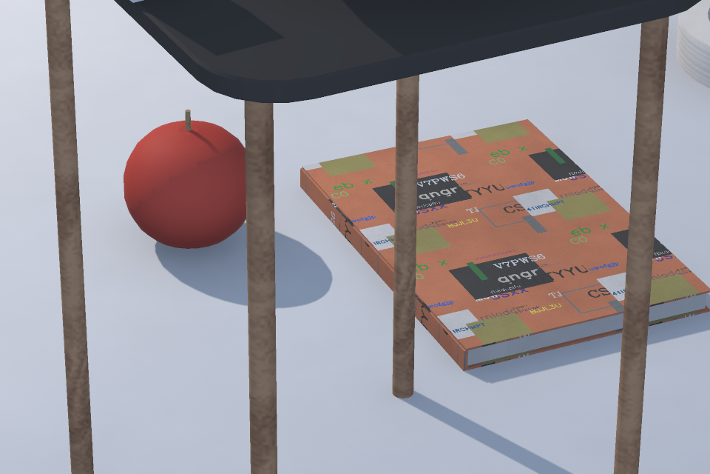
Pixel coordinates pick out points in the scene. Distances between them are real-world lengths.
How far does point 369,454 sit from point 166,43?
320mm

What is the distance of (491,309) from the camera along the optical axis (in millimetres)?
1252

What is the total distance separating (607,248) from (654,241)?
0.024 meters

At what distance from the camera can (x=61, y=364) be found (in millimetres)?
1233

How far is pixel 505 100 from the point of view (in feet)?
4.775

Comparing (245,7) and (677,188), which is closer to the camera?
(245,7)

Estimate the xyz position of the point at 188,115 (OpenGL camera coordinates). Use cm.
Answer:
(-7.7, 5.6, -129.6)

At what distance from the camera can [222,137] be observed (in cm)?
130.2

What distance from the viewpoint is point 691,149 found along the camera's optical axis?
140.9 cm

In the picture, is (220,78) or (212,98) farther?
(212,98)

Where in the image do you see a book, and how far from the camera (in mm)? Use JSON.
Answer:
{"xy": [501, 243], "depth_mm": 1304}

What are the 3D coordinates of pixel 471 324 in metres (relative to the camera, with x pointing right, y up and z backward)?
(0.052, -0.039, -1.241)

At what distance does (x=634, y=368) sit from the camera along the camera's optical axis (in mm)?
1018

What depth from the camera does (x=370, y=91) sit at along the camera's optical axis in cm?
146.4

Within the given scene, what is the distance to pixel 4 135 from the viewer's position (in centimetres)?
141.9

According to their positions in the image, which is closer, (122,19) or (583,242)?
(583,242)

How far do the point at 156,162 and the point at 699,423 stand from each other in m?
0.282

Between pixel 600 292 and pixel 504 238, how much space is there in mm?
64
